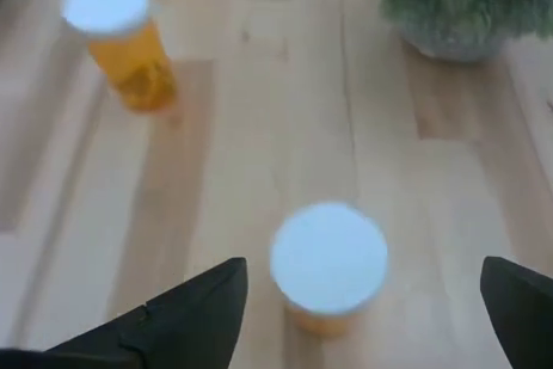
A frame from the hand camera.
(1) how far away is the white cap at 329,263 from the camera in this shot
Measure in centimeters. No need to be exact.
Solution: 16 cm.
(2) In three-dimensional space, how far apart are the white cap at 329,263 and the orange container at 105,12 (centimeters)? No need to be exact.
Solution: 19 cm.
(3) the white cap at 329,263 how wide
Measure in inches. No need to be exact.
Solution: 2 in.
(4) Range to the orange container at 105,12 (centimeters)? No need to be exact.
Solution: 21 cm.
